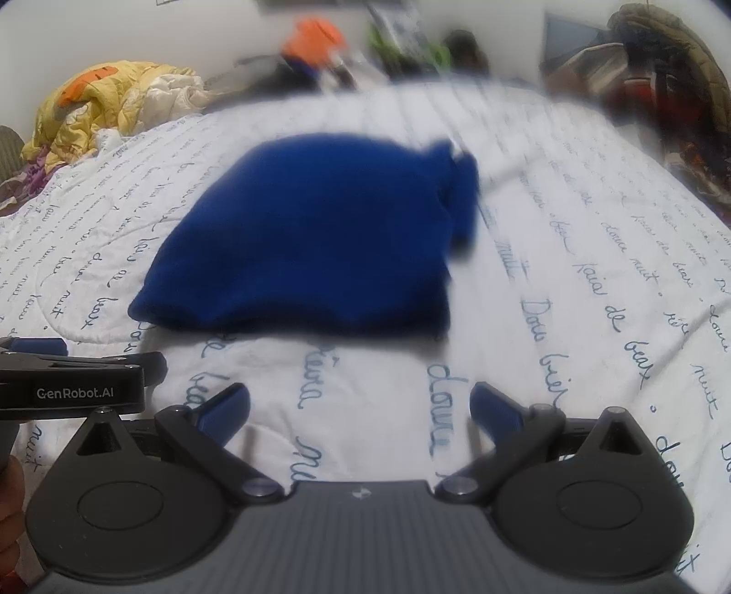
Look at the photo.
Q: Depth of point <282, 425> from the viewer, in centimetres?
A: Roughly 15.6 cm.
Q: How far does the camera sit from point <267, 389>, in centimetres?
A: I'd say 17.1 cm.
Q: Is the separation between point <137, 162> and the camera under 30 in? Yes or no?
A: Yes
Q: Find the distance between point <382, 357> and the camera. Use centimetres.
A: 18.2 cm from the camera.
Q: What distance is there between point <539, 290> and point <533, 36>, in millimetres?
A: Close to 2567 mm.
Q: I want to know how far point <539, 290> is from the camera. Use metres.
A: Somewhere near 0.212 m.
